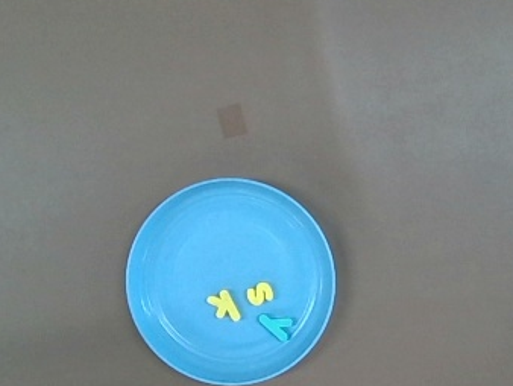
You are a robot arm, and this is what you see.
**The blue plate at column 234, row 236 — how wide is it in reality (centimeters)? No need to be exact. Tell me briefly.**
The blue plate at column 234, row 236: about 20 centimetres.

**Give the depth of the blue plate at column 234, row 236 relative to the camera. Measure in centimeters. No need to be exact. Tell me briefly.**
Somewhere near 57 centimetres.

